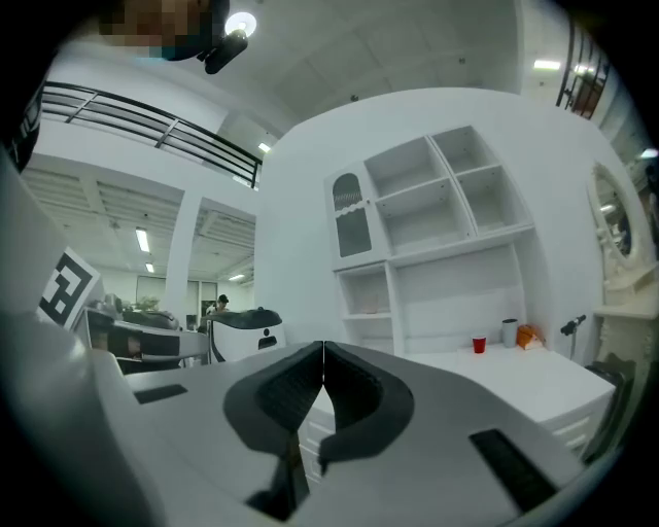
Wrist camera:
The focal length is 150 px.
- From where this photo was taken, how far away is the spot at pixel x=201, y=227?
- approx. 7.2 feet
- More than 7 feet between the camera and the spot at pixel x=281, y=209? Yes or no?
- no
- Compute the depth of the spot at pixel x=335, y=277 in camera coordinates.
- approx. 2.8 feet
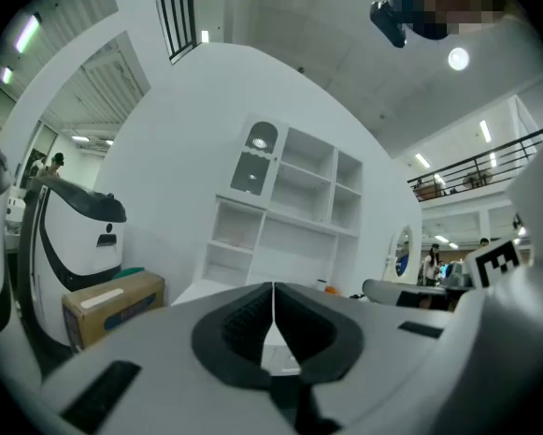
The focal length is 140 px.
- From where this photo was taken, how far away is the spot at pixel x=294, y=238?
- approx. 3.5 feet
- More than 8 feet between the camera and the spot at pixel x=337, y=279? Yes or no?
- no
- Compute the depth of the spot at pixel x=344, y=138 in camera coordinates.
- approx. 4.4 feet
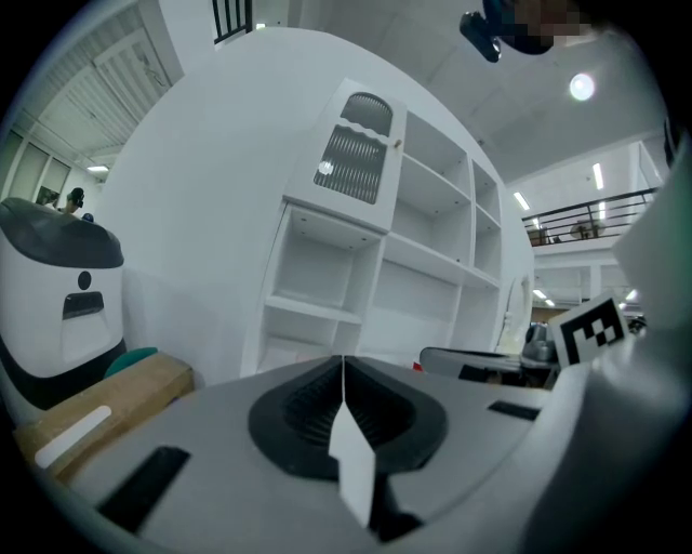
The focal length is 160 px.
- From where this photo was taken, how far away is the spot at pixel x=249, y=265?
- approx. 1.9 feet
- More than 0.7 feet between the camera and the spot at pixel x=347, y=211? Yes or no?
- yes
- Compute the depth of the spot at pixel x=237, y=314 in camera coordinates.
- approx. 1.8 feet
